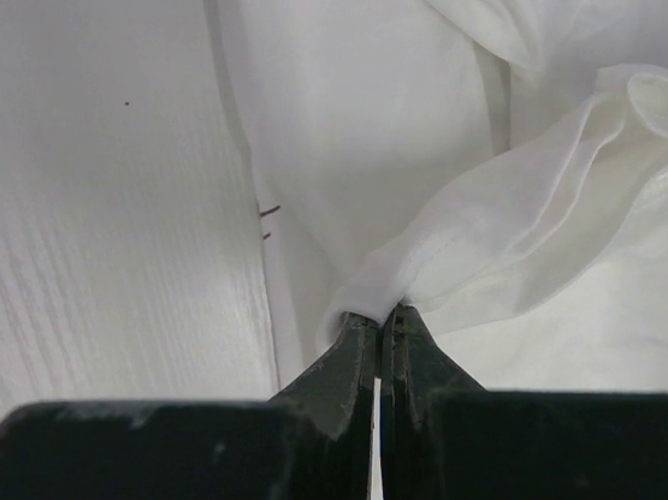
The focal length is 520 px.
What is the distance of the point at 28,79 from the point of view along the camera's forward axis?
174mm

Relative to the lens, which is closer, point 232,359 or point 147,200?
point 147,200

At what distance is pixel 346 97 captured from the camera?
19.7 cm

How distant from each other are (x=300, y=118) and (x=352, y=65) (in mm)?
28

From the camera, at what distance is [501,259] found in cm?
15.3

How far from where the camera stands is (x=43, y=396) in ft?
0.673

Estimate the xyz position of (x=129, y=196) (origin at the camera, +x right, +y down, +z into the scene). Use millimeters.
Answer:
(-71, -19, 191)

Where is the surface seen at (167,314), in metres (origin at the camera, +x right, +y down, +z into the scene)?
(-0.062, 0.025, 0.207)

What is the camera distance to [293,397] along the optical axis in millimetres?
81

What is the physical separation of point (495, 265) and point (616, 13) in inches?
5.33

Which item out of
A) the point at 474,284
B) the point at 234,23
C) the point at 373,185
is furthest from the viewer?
the point at 373,185

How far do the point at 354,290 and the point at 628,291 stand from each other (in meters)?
0.171

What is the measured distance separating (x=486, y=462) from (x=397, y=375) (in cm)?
5.9

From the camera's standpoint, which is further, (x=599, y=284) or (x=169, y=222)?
(x=599, y=284)

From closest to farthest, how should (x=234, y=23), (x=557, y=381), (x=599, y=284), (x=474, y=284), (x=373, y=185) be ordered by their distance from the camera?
1. (x=474, y=284)
2. (x=234, y=23)
3. (x=373, y=185)
4. (x=599, y=284)
5. (x=557, y=381)

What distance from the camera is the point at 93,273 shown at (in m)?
0.196

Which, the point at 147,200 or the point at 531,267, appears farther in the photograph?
the point at 147,200

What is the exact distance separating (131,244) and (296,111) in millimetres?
77

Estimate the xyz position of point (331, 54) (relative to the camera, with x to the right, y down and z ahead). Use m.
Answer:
(0.000, -0.072, 0.192)

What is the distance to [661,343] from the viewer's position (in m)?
0.263

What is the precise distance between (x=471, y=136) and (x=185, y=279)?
0.418 ft

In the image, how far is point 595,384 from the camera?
265mm

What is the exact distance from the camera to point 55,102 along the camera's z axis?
0.583 ft
